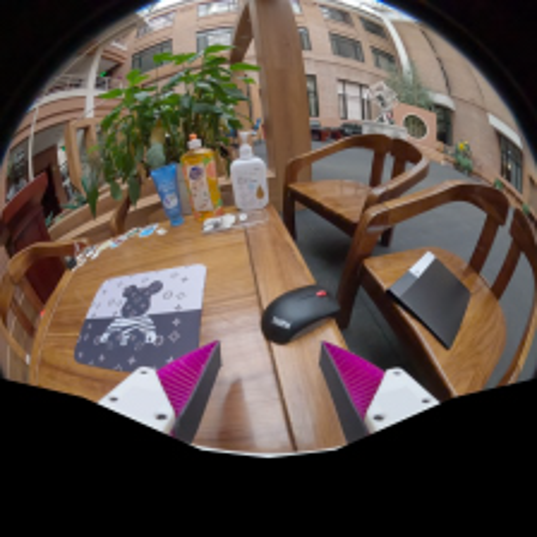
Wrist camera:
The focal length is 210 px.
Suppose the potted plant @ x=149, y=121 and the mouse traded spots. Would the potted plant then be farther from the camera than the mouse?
No.

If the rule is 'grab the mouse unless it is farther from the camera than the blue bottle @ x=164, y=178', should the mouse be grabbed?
Yes.

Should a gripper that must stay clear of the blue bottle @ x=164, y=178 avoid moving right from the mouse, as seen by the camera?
No.

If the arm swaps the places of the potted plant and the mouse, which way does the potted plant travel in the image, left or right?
Right.

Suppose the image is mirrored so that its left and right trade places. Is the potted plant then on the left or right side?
Right.

